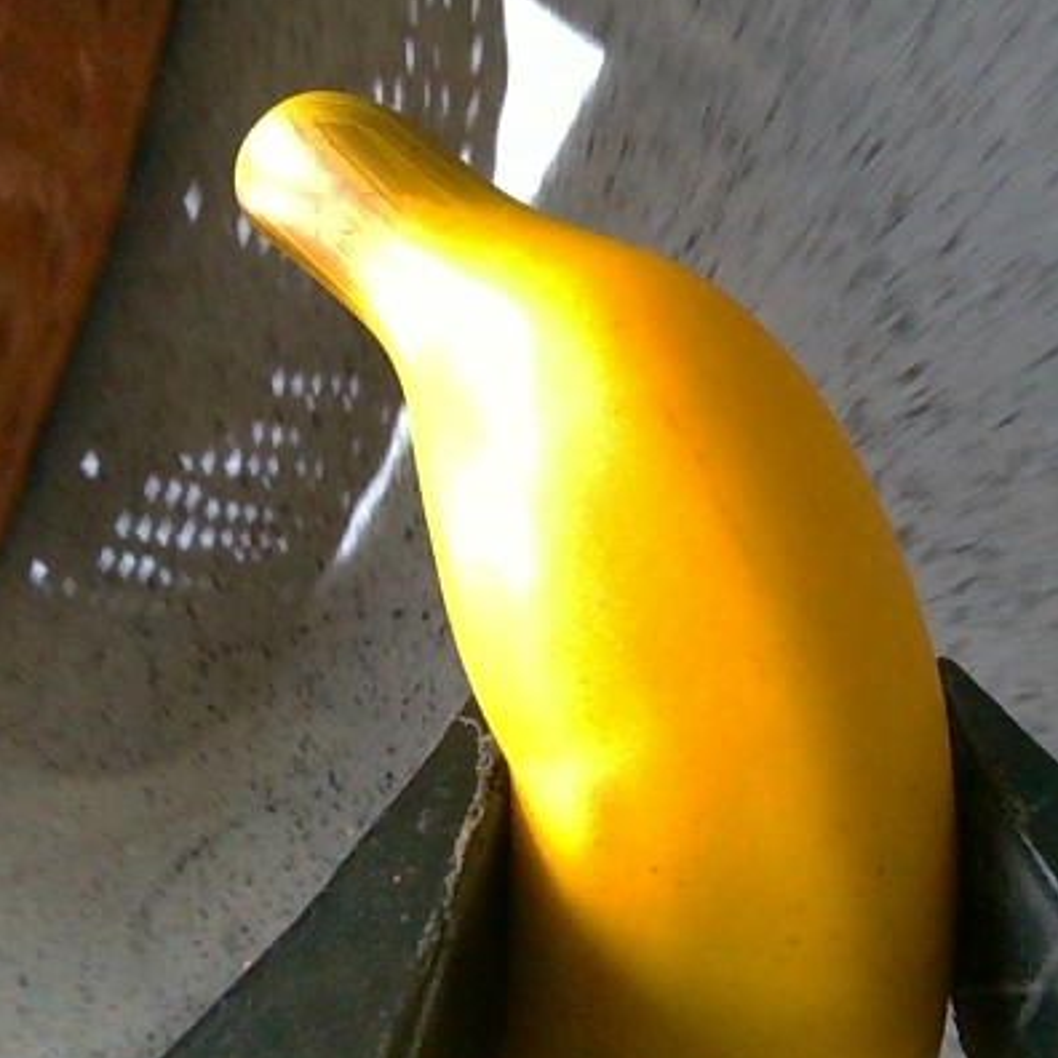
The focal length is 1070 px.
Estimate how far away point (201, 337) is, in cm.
21.1
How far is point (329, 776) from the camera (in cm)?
19.8
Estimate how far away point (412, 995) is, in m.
0.06
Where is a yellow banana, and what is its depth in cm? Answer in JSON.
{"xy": [685, 610], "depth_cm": 7.1}
